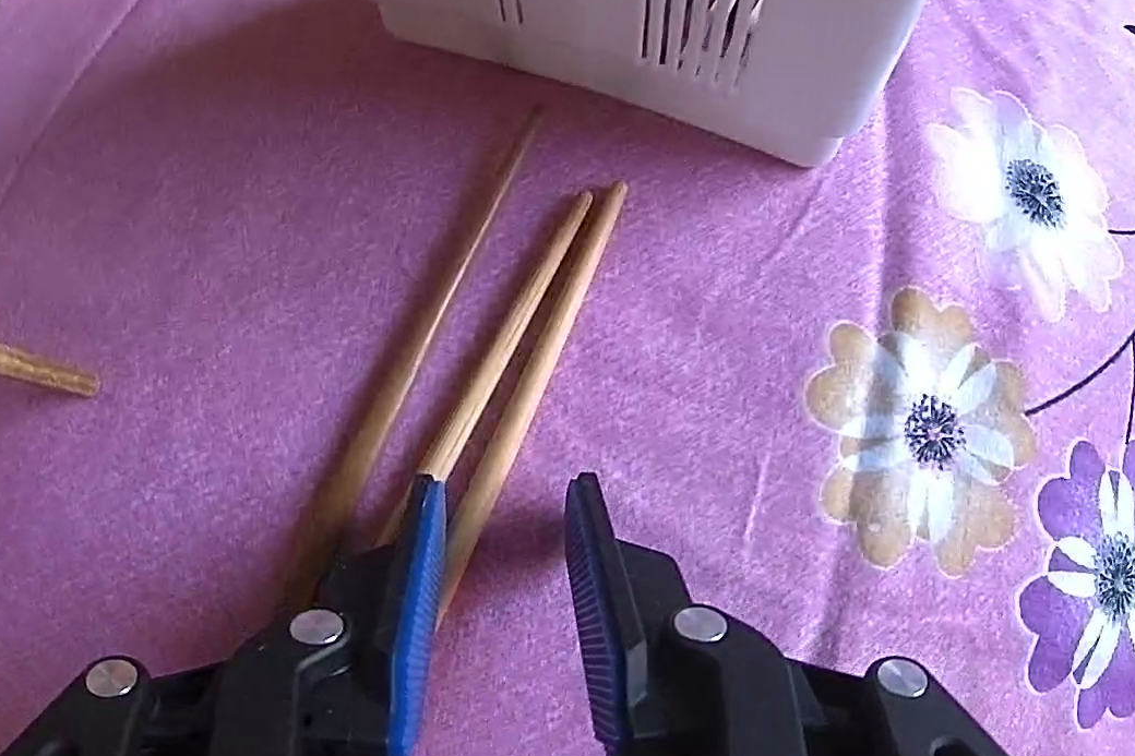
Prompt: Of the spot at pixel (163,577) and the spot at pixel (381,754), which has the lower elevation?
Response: The spot at pixel (163,577)

